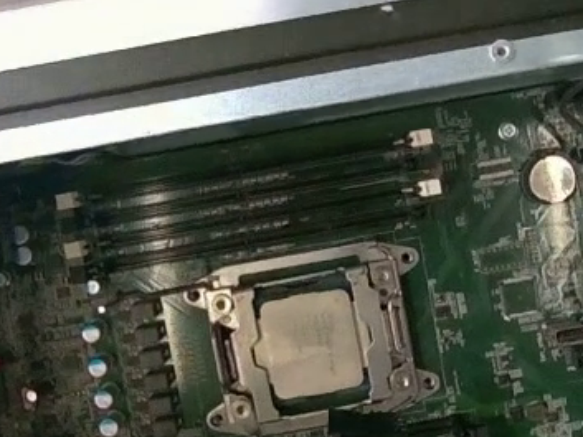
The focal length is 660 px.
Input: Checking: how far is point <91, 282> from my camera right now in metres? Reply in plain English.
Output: Estimated at 0.286 m.
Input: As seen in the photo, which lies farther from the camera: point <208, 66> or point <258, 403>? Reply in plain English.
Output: Point <258, 403> is the more distant one.
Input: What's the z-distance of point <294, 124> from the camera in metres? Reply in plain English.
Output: 0.279 m.
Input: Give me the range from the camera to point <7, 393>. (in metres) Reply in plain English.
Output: Estimated at 0.299 m.
